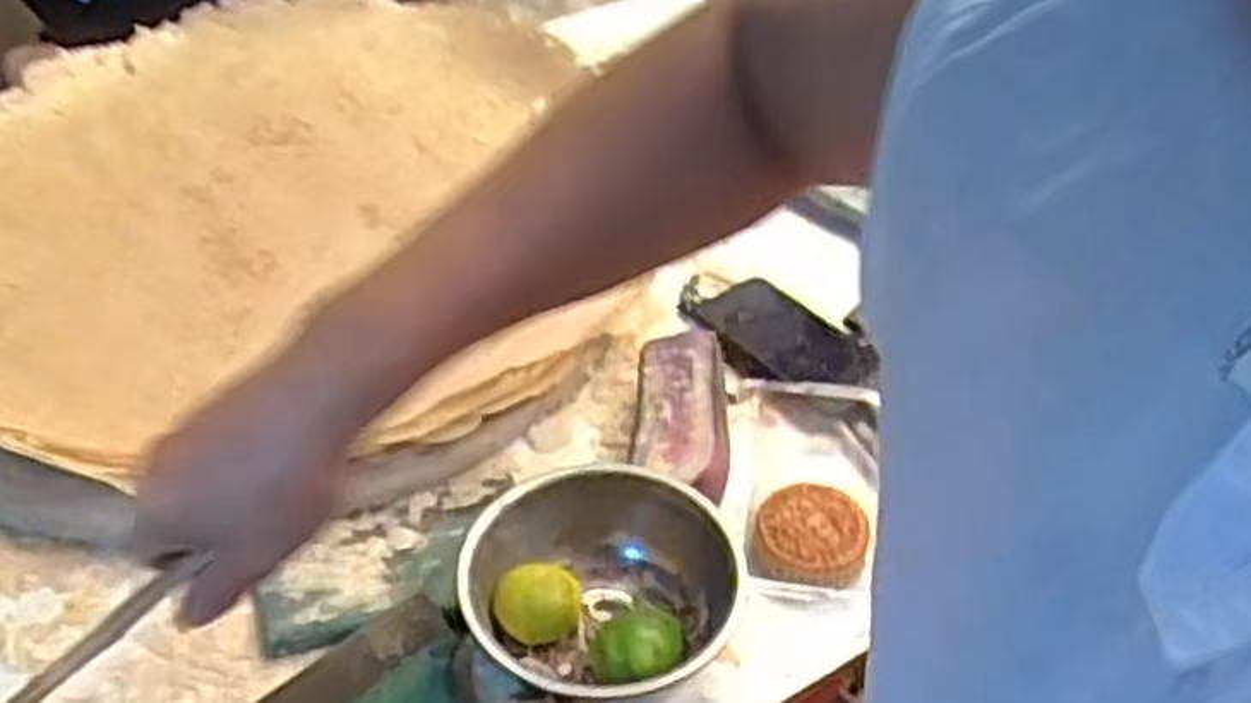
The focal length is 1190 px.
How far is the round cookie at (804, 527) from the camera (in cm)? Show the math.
Endpoints: (754, 527), (869, 527)
Real size ≈ 7.5 cm
Size in pixels = 869 − 754 = 115 px
Distance = focal length × real size ÷ size in pixels = 1190 × 7.5 ÷ 115 = 77.6 cm
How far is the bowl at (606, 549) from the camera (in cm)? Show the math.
Endpoints: (454, 582), (745, 582)
Real size ≈ 17.6 cm
Size in pixels = 745 − 454 = 291 px
Distance = focal length × real size ÷ size in pixels = 1190 × 17.6 ÷ 291 = 72.0 cm
